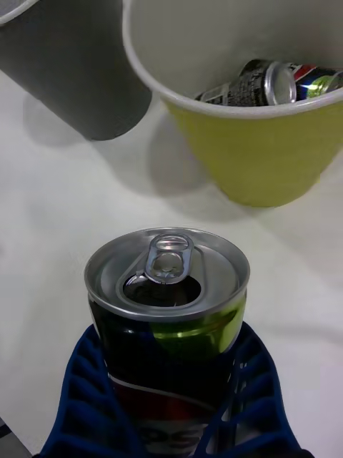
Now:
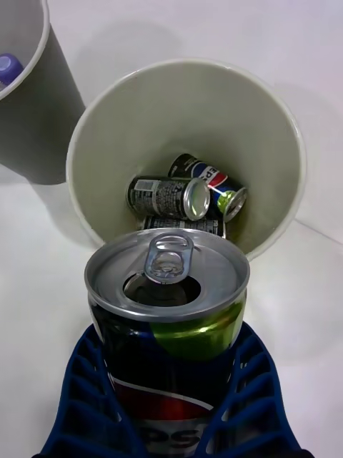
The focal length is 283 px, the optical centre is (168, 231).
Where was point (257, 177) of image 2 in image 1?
out of view
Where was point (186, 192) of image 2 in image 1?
[267, 78]
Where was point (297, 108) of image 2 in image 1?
out of view
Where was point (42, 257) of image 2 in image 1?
[105, 210]
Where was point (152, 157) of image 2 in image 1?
[218, 68]
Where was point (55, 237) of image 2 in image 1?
[117, 189]
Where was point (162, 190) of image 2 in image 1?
[235, 88]
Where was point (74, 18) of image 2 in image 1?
out of view
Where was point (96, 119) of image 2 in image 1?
out of view
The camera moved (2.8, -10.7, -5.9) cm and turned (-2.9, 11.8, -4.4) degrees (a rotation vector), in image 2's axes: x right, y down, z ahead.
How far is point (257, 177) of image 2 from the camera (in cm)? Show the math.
Match in image 1: out of view, so can't triangulate
Depth by eye ≈ 33.3 cm
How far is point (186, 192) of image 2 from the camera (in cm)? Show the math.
Match in image 1: (267, 78)
Lens distortion: small
With the camera's turn undone = (267, 78) rotated by (2.9, -11.8, 4.4) degrees = (218, 73)
Parallax in y = 73 − 192 = -119 px
Pixels from centre = 73 − 231 = -158 px
Depth = (focal length × move down − pixels from centre × move ahead) ÷ parallax = (283 × (-10.7) − (-158) × (-5.9)) ÷ (-119) = (-3028.1 − 932.2) ÷ (-119) = -3960.3 ÷ (-119) = 33.3 cm
